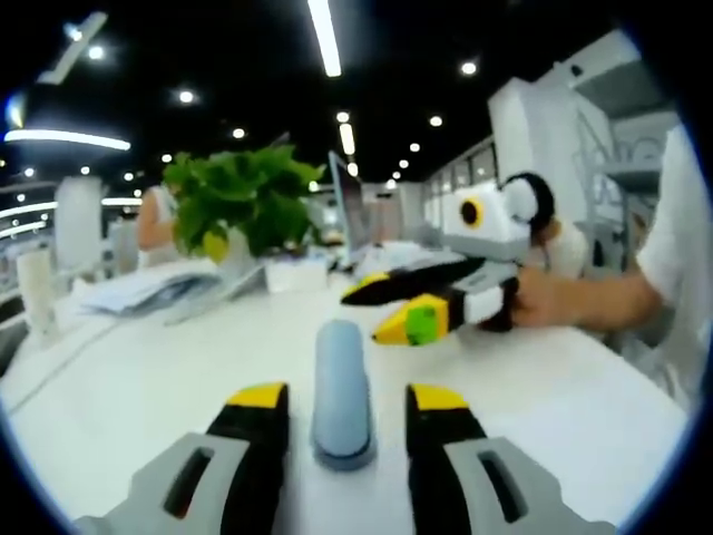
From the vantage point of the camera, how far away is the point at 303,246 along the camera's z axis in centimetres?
43.0

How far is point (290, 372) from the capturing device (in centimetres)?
16.0

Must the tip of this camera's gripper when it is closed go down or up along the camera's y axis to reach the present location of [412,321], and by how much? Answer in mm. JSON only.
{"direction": "up", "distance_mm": 24}

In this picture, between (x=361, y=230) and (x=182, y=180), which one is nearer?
(x=182, y=180)

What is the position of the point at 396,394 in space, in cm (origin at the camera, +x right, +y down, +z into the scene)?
(2.6, 7.4, 13.6)

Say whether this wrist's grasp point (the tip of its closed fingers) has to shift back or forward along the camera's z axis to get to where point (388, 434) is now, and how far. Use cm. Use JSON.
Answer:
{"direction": "back", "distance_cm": 2.1}

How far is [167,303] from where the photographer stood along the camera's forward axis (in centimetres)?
27.8

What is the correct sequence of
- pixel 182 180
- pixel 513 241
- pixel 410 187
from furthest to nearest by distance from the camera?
pixel 410 187 > pixel 182 180 > pixel 513 241

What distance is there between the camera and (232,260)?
370 mm

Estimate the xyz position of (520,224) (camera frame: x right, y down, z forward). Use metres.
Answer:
(0.150, -0.047, 0.174)

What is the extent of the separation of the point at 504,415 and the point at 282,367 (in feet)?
0.515

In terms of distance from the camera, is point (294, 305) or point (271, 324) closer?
point (271, 324)

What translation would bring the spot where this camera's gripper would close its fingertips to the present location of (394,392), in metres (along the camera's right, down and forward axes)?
(0.028, 0.023, 0.014)

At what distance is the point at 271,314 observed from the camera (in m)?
0.277

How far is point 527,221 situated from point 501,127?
9.872 feet

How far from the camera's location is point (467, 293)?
0.484 ft

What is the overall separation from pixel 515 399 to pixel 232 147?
206.86 inches

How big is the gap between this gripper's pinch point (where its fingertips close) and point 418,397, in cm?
4.5

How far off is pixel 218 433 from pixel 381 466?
0.233 ft

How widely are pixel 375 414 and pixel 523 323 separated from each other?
188 millimetres

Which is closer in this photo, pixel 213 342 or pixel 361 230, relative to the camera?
pixel 213 342

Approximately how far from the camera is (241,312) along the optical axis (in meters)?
0.283

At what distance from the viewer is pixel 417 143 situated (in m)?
4.484

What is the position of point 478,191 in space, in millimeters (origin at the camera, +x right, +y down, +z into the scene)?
(108, -75, 180)

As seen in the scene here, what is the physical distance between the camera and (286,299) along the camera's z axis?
34.2 centimetres

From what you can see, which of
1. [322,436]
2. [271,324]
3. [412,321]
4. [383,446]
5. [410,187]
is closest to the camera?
[322,436]

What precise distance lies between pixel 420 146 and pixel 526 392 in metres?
5.634
